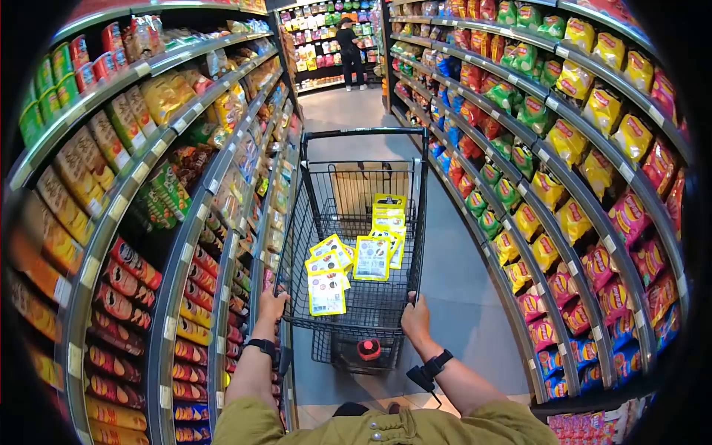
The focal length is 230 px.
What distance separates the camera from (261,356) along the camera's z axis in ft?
1.225

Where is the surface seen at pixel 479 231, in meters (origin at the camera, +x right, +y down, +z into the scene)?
(0.930, 0.074, 1.472)

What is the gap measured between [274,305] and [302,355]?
39.06 inches

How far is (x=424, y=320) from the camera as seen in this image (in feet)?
1.454

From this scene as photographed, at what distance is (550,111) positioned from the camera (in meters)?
0.698

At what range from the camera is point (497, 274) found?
4.160ft

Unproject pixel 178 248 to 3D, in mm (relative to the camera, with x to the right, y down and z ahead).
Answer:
(-562, 88, 583)

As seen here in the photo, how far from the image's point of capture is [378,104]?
3.642m

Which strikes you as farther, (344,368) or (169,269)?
(344,368)

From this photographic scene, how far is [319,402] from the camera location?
1.111 metres

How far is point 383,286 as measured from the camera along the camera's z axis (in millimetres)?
1226

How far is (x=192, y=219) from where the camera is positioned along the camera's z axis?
67.8cm

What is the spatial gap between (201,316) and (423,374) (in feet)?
2.336

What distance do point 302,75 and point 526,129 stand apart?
17.842ft

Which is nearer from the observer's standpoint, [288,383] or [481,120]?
[288,383]

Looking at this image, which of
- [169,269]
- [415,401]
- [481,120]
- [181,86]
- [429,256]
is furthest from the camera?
[429,256]

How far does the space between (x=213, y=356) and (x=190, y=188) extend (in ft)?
2.217

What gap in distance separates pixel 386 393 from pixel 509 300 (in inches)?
36.74

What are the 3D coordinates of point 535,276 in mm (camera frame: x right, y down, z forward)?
(1014, 303, 922)

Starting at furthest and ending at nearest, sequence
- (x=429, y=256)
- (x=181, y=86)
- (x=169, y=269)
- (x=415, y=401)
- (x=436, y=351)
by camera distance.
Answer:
(x=429, y=256) > (x=415, y=401) > (x=181, y=86) > (x=169, y=269) > (x=436, y=351)

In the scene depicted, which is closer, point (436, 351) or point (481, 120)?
point (436, 351)

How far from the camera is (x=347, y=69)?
4.258 metres

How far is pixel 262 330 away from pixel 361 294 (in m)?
0.799
